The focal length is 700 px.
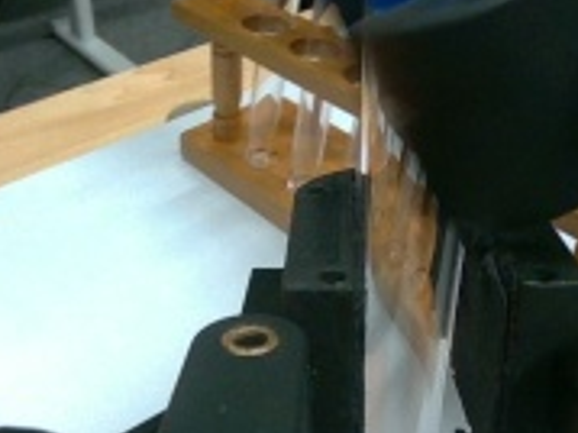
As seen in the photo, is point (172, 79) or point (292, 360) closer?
point (292, 360)

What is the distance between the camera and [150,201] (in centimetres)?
34.0

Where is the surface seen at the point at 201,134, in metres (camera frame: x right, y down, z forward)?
(-0.044, -0.042, 0.362)

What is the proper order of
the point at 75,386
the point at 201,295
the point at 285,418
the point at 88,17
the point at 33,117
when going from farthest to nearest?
the point at 88,17
the point at 33,117
the point at 201,295
the point at 75,386
the point at 285,418

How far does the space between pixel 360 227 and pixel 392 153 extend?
1.3 centimetres

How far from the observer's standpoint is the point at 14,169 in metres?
0.392

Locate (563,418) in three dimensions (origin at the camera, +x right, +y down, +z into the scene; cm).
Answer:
(3.1, 2.3, 7.7)

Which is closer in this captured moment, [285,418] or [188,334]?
[285,418]

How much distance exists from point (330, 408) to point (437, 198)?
0.087 feet

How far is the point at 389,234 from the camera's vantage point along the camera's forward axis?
80 mm

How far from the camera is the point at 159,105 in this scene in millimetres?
452

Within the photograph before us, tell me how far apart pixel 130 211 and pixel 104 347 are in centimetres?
8.2

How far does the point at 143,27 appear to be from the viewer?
77.11 inches

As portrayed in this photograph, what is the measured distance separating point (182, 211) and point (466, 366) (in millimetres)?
260

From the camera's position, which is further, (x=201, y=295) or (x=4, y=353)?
(x=201, y=295)

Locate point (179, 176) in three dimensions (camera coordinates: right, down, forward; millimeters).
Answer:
(-54, -20, 358)

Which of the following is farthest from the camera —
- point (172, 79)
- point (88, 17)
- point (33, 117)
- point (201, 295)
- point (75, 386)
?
point (88, 17)

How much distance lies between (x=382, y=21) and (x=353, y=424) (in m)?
0.045

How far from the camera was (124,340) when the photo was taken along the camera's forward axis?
274 millimetres

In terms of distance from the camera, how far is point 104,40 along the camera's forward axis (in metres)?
1.883

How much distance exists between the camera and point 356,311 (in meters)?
0.076

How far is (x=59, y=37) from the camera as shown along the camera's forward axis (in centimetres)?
187.4
